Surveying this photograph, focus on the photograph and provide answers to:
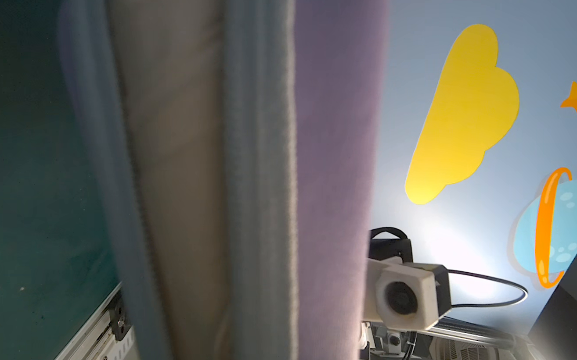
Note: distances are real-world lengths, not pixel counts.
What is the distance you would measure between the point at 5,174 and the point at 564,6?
93.7cm

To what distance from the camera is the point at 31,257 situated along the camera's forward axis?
0.820ft

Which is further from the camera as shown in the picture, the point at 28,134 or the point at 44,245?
the point at 44,245

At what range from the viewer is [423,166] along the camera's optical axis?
0.732 metres

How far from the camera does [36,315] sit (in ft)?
0.874

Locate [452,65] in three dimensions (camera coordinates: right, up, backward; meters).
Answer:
(0.346, 0.228, -0.660)

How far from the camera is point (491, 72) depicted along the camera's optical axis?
0.672 m

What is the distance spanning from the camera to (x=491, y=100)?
0.692 metres

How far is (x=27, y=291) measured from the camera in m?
0.252

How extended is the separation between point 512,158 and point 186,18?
87.7cm

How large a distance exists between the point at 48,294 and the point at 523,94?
0.908 m

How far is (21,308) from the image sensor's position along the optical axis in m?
0.247

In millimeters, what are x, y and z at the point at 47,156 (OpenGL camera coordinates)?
(-221, 20, -252)

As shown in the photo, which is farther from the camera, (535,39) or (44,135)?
(535,39)

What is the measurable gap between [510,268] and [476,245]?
13.1 centimetres

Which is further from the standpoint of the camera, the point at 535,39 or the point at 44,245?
the point at 535,39

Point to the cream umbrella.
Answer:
(172, 132)

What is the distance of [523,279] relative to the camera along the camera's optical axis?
2.844 feet
